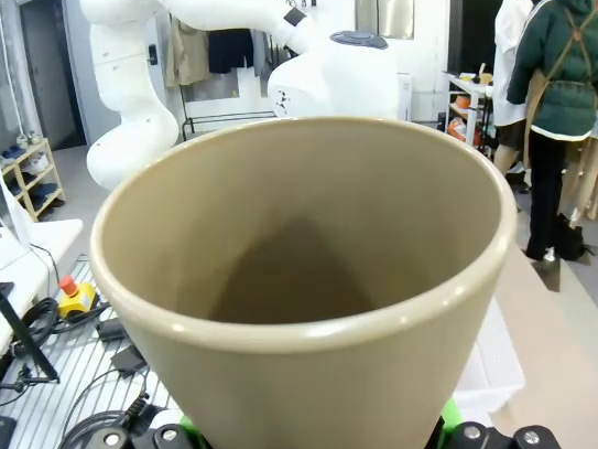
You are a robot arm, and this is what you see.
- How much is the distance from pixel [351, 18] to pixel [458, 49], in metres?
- 1.157 m
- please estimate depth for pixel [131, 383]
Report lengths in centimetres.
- 67.3 cm.
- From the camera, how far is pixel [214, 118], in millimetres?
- Pixel [214, 118] sits about 3978 mm away.
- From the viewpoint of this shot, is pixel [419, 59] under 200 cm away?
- no
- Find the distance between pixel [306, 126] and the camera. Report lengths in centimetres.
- I'd estimate 12.4 cm.
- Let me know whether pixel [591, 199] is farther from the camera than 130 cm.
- yes
